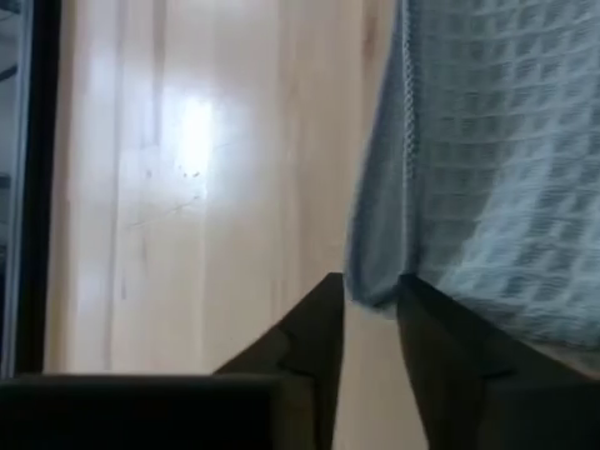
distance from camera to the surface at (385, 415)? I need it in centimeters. Somewhere near 13.2 centimeters.
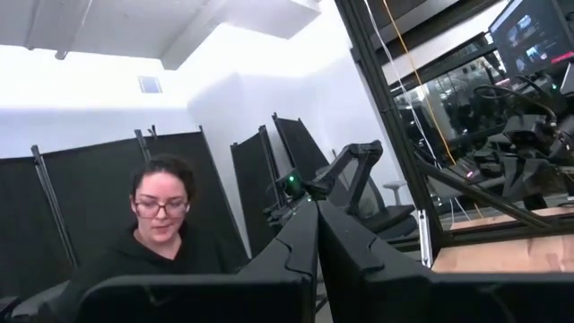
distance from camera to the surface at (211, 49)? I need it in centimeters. Somewhere near 344.8 centimeters.
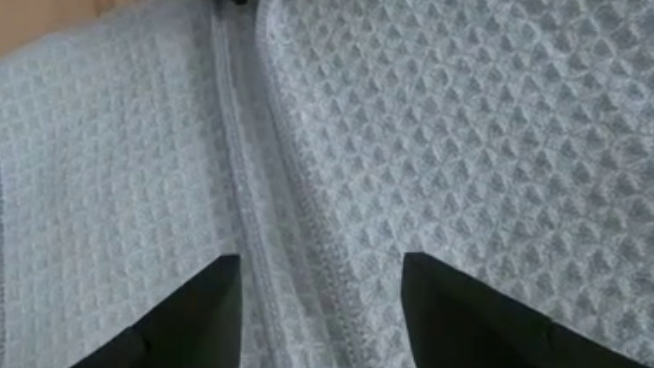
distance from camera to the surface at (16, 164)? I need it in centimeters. Somewhere near 22.5 centimeters.
